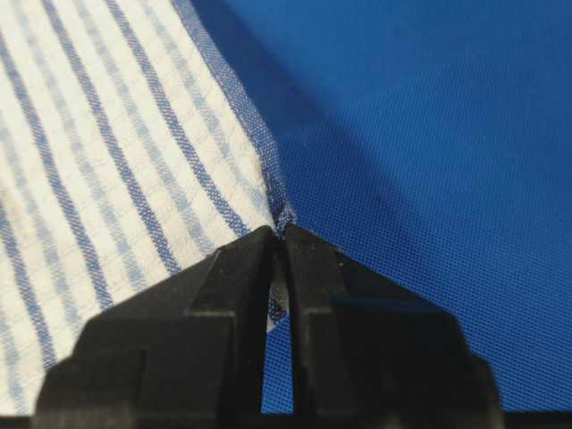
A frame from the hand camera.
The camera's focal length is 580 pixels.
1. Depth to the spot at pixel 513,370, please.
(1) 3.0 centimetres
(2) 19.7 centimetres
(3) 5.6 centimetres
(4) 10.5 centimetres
(2) 19.7 centimetres
